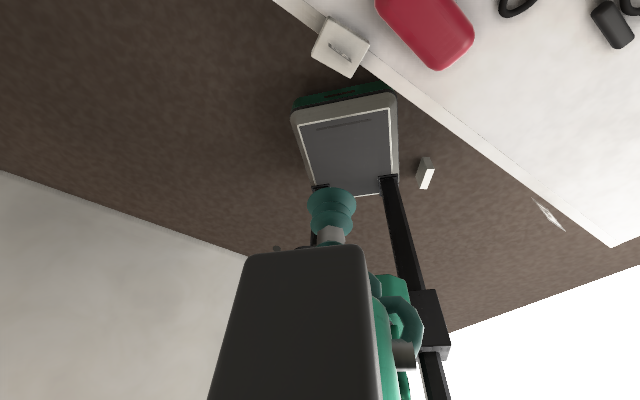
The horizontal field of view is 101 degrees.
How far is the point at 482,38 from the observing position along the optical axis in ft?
1.644

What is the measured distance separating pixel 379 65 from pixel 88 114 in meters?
1.661

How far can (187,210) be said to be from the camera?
195.7 cm

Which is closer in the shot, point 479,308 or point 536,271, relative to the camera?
point 536,271

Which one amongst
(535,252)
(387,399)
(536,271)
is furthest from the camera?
(536,271)

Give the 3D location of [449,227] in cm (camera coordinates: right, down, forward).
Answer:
(96.4, 20.5, 198.8)

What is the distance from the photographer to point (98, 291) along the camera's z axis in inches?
64.51

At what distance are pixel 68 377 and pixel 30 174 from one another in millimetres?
1309

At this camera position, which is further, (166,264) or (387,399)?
(166,264)

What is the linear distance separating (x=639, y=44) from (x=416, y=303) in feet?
2.502

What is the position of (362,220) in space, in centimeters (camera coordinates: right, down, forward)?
(31.3, 15.1, 196.7)

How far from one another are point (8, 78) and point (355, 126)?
1.735 metres

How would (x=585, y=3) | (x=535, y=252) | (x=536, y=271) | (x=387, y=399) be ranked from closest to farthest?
(x=387, y=399), (x=585, y=3), (x=535, y=252), (x=536, y=271)

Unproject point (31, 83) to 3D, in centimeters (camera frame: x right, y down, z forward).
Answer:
(-144.9, -58.5, 134.1)

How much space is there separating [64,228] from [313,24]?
213.2 centimetres

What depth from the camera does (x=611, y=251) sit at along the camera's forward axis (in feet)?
6.955

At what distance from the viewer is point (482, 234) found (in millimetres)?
2030

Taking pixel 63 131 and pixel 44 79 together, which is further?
pixel 63 131

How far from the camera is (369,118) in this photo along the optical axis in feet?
3.746

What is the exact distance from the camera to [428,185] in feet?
5.621

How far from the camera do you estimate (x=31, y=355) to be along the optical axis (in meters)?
1.341

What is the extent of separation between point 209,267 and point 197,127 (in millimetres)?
1137

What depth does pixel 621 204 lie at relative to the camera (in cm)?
77.9
